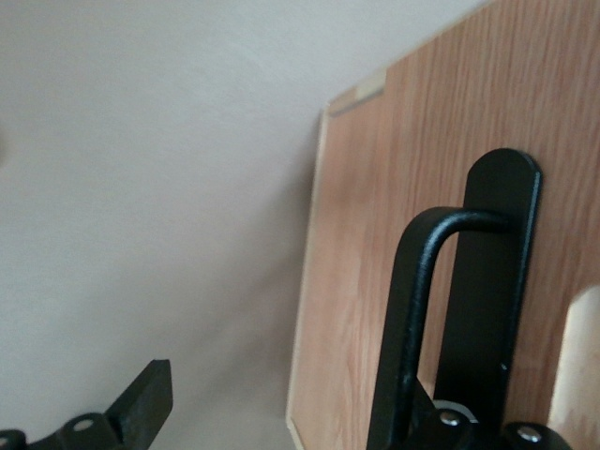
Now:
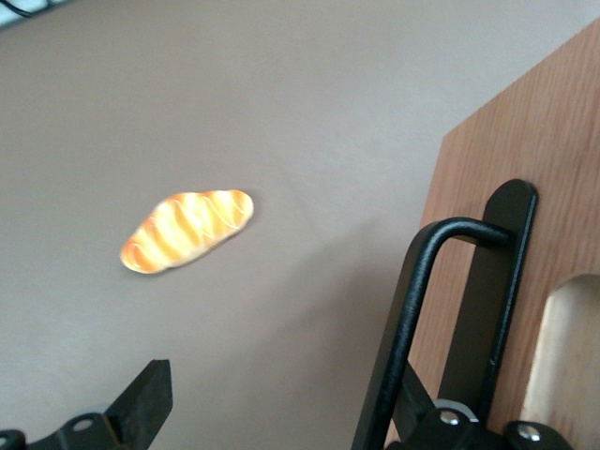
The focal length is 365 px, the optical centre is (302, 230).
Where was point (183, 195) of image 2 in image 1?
out of view
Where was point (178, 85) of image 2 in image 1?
out of view
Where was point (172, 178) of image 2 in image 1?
out of view
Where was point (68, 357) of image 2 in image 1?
out of view
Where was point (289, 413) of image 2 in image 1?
[112, 369]
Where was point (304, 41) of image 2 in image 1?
out of view
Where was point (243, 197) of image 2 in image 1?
out of view
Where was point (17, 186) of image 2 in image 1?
out of view
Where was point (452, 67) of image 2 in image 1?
out of view
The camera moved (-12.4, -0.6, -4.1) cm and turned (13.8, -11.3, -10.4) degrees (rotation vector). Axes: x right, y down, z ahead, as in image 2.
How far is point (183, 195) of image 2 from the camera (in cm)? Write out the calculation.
Same point in image 1: out of view, so can't triangulate
Depth ~ 35.5 cm
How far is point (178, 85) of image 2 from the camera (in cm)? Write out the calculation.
Same point in image 1: out of view, so can't triangulate
Depth ~ 38.9 cm
